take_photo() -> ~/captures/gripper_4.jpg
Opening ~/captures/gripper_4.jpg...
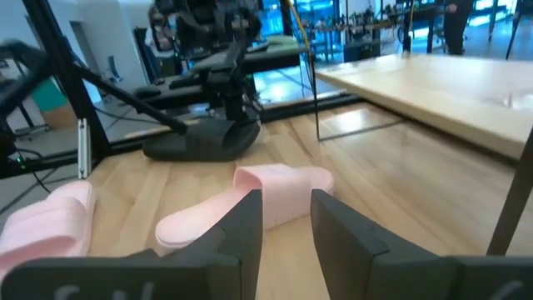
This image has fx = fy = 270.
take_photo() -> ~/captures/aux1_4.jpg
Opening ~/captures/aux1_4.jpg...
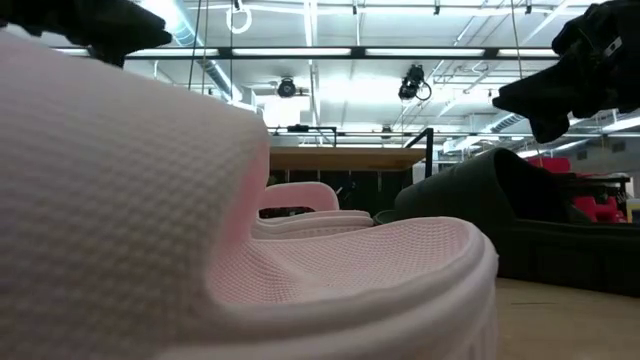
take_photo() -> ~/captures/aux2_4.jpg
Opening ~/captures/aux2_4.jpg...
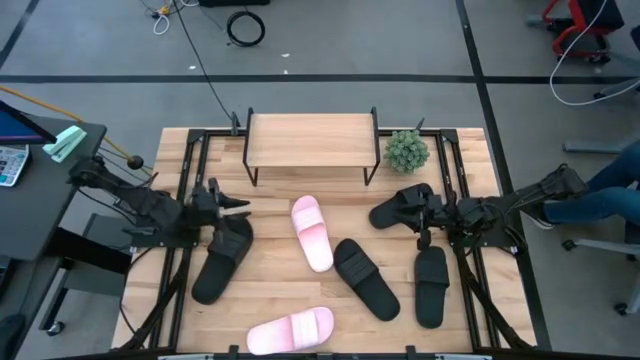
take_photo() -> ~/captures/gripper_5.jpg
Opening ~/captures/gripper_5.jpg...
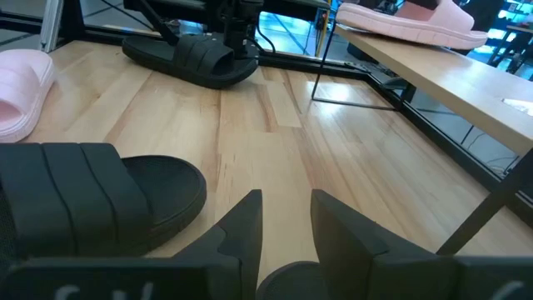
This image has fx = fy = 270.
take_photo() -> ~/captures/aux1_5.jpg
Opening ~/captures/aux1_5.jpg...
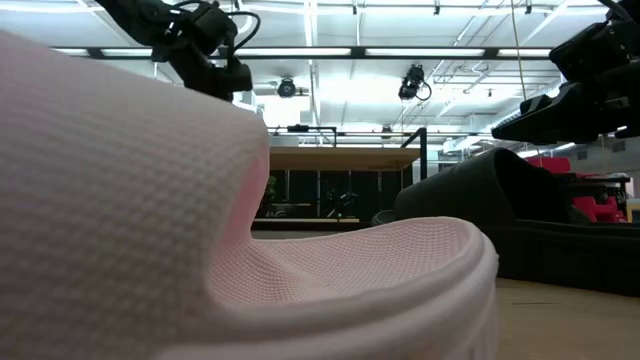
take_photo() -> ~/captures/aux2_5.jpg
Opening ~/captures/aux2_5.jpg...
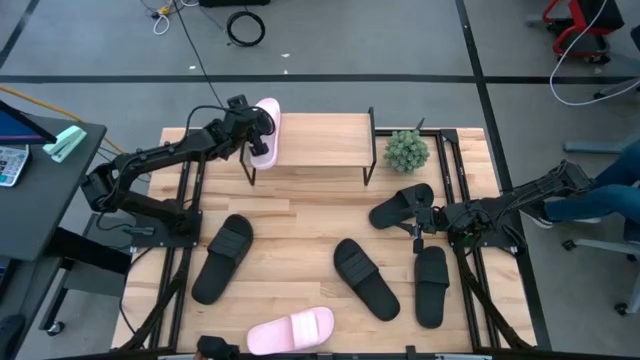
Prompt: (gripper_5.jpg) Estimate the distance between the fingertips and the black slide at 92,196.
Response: 5.8 inches

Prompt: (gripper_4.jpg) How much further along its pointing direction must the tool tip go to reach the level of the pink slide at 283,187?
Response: 8.3 inches

